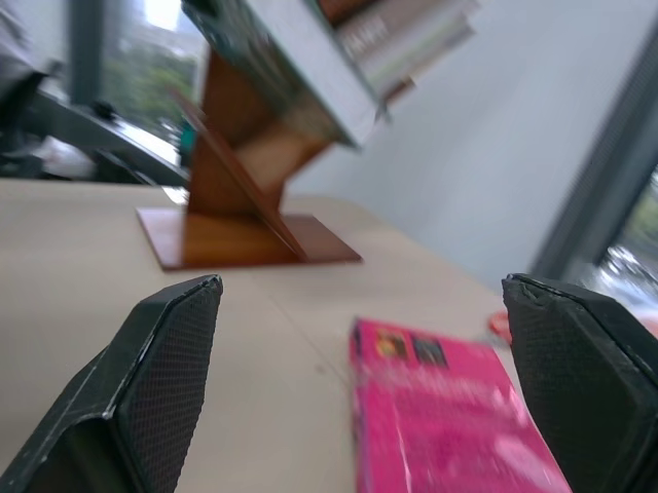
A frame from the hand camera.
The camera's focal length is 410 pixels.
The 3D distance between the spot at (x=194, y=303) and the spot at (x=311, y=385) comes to 29.1 centimeters.
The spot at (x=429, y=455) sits 27.0 centimeters from the camera.
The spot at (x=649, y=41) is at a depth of 73.6 centimeters.
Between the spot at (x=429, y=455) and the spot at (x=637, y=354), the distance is 24.2 centimeters.
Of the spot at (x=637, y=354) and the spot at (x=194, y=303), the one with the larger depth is the spot at (x=194, y=303).
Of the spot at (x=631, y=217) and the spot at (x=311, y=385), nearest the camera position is the spot at (x=311, y=385).
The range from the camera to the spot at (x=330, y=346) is 41.1 centimeters.
